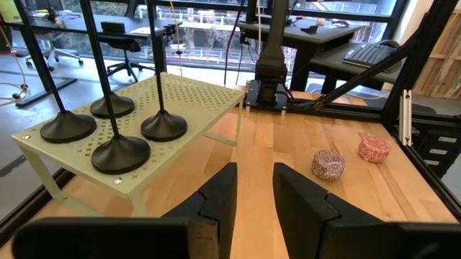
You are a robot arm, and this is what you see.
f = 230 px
> How far ahead of the fingertips, along the gripper's axis, is the stand at x=120, y=155? Round it.
about 16 cm
> How much lateral travel brings the tool tip in line with the stand at x=120, y=155? Round it.
left by 15 cm
